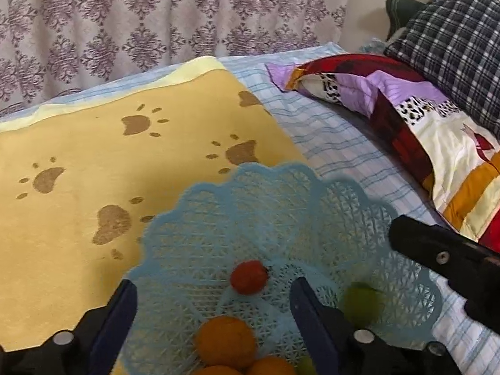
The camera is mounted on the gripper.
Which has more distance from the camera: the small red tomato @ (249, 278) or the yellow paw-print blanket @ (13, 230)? The yellow paw-print blanket
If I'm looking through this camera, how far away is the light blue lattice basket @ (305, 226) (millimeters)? 213 mm
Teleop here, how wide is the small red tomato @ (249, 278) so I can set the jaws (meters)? 0.027 m
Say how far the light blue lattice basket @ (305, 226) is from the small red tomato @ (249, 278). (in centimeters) 6.5 cm
